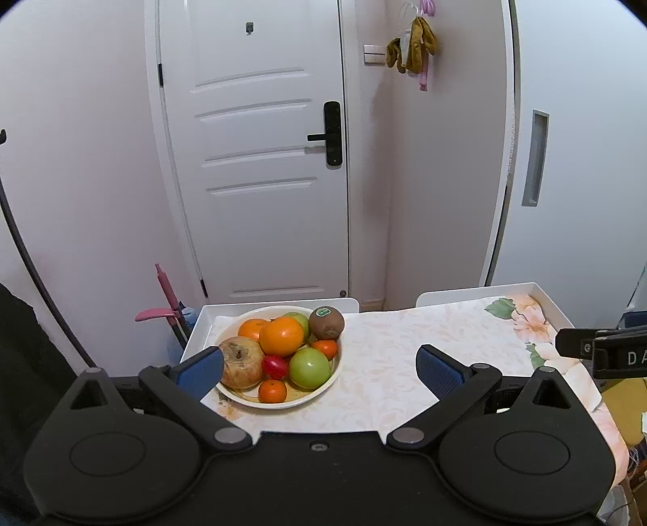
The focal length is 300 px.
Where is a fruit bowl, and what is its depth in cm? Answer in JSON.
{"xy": [248, 397], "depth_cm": 37.7}
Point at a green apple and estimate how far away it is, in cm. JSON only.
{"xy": [308, 366], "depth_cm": 37.0}
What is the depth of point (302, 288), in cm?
156.1
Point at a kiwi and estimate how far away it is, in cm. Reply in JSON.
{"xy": [326, 320], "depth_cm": 41.4}
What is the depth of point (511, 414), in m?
0.061
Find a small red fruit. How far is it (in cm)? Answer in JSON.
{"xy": [275, 366], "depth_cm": 36.4}
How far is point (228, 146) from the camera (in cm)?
115.4
